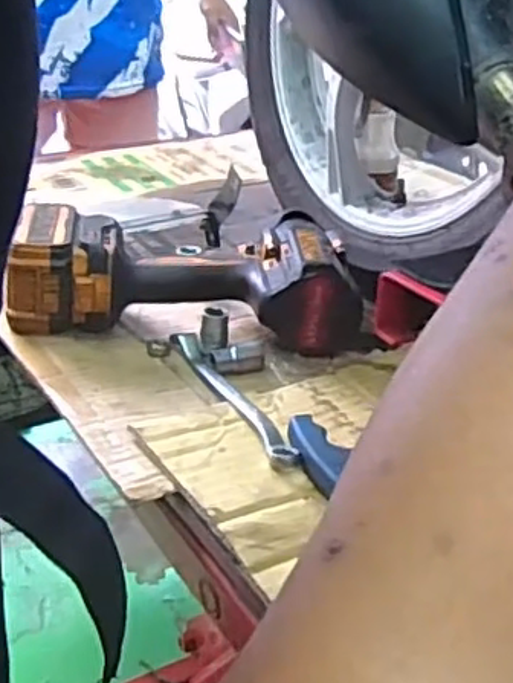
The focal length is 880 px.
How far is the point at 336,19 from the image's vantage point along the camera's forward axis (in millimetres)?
473

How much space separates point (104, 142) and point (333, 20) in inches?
49.49

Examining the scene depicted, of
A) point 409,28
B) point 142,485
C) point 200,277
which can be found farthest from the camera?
point 200,277

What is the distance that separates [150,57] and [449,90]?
1.258m

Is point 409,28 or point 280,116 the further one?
point 280,116

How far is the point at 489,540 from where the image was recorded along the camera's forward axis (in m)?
0.183

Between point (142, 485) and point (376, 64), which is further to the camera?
point (142, 485)

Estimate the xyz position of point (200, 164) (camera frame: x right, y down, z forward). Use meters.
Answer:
(-0.075, -0.235, 1.139)

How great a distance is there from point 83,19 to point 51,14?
0.061 meters

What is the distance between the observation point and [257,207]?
102.1 centimetres

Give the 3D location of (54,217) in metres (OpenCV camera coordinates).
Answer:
(-0.169, -0.103, 0.709)

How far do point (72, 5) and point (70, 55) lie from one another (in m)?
0.085

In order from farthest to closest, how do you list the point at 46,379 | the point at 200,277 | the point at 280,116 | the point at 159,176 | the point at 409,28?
1. the point at 159,176
2. the point at 280,116
3. the point at 200,277
4. the point at 46,379
5. the point at 409,28

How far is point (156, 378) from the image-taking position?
25.15 inches

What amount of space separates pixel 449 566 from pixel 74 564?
0.140m

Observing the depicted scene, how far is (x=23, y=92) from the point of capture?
11.05 inches

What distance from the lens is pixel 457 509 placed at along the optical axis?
0.613ft

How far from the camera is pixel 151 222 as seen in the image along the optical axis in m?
0.828

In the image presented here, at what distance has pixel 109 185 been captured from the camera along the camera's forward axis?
1.049 m

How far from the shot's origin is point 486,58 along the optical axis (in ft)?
1.494

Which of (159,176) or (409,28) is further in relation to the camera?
(159,176)

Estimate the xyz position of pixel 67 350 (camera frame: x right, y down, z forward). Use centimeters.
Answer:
(-14.5, 0.6, 66.2)

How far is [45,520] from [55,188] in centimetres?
81.5
